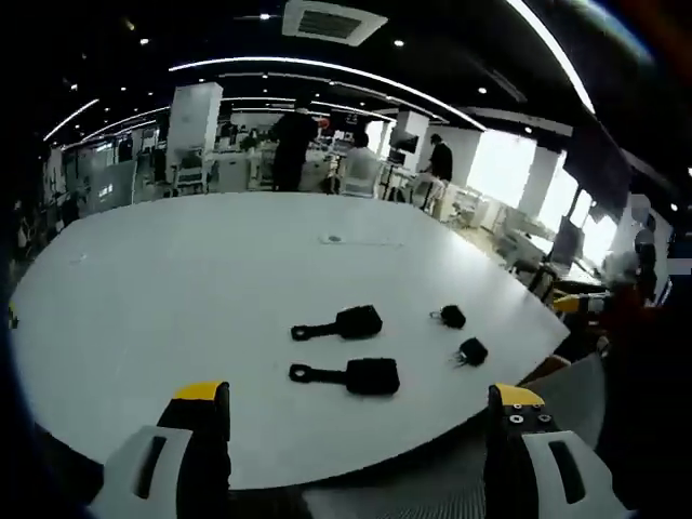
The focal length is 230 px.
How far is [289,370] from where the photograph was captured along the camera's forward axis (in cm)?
27.4

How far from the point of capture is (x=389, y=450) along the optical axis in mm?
201

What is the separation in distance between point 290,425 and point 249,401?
5.7cm

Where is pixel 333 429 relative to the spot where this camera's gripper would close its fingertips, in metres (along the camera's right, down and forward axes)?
(-0.028, 0.116, 0.100)

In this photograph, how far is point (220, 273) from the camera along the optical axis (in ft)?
1.36

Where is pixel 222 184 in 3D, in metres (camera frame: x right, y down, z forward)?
(-1.703, -1.167, 2.408)

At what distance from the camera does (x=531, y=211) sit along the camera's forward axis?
3191mm

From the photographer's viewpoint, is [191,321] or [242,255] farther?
[242,255]

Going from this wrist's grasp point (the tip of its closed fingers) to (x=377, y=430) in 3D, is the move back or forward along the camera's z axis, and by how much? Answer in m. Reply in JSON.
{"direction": "forward", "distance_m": 0.106}

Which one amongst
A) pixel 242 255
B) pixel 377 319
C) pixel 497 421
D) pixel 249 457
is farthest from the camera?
pixel 242 255

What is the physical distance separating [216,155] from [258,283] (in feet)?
9.26

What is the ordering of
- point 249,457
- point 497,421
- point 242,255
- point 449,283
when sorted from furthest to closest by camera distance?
point 449,283, point 242,255, point 249,457, point 497,421

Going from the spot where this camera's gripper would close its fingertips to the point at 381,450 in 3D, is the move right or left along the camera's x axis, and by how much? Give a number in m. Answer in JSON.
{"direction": "right", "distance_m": 0.026}

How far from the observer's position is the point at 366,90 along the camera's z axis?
145.49 inches

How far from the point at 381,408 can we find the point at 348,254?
1.335 feet

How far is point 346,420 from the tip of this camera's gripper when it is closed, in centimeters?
15.9

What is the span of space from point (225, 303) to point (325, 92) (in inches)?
226.46

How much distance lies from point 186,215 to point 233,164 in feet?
7.47

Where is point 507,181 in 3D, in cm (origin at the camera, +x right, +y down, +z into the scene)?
(304.3, -188.2, 354.5)

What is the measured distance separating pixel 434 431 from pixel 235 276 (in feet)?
1.43

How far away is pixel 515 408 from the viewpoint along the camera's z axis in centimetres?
6.7

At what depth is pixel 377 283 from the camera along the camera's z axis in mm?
496

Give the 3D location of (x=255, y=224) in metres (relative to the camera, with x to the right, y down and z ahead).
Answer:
(-0.312, -0.160, 0.658)

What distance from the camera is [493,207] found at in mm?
2843

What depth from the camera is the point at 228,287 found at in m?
0.39

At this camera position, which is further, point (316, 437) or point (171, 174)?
point (171, 174)

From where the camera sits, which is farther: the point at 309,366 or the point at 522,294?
the point at 522,294
